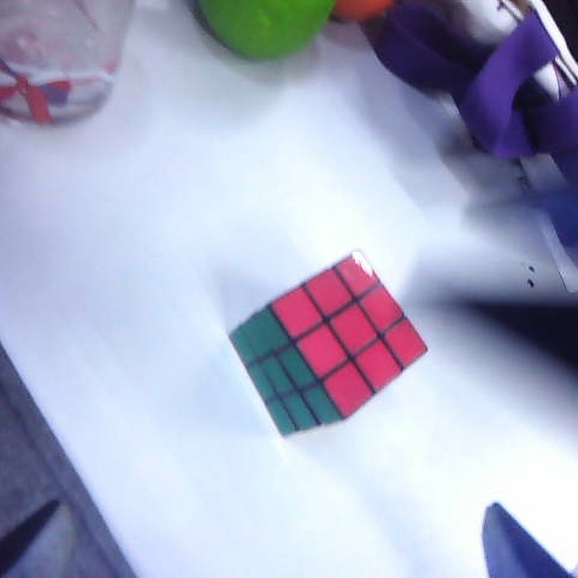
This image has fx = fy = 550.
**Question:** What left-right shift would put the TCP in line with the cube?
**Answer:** Right: 0.009 meters.

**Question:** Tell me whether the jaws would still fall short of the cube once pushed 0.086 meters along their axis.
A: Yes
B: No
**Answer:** A

